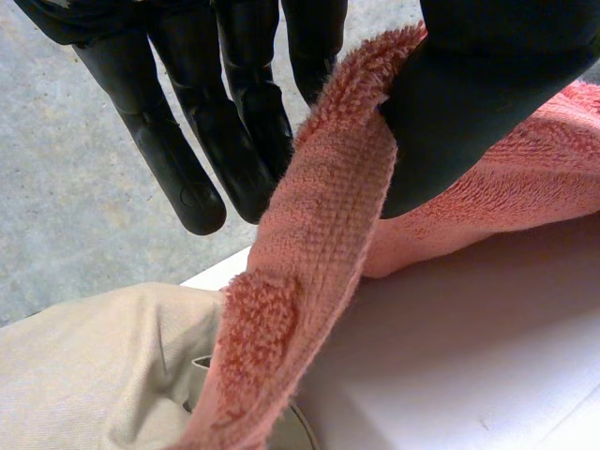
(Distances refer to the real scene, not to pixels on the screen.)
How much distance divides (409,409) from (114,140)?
1.785ft

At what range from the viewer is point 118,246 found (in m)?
0.58

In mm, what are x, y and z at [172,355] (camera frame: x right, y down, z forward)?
(-85, 85, 242)

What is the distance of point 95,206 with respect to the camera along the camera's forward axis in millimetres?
560

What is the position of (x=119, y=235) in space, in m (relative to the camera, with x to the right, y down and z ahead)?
(-0.287, 0.012, 0.579)

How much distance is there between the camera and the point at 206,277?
1.982ft

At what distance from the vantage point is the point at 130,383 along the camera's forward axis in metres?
0.21

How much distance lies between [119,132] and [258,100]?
506 mm

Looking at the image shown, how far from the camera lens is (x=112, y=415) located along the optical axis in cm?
18.9

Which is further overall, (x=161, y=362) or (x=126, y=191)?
(x=126, y=191)

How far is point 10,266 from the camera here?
532mm

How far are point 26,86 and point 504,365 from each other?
638 mm

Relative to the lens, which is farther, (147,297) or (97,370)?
(147,297)

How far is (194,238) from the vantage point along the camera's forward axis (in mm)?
624

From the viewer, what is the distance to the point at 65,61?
517 mm

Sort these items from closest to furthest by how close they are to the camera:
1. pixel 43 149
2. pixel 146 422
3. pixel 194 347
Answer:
pixel 146 422 → pixel 194 347 → pixel 43 149

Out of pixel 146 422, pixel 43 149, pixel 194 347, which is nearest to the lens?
pixel 146 422

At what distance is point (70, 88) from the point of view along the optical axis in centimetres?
52.4

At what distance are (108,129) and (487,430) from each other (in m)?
0.59

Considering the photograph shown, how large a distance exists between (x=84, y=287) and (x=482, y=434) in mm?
579

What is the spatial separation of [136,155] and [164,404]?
446mm

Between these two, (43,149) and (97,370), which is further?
(43,149)

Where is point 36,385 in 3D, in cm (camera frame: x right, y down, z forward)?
(-15.3, 9.1, 21.1)
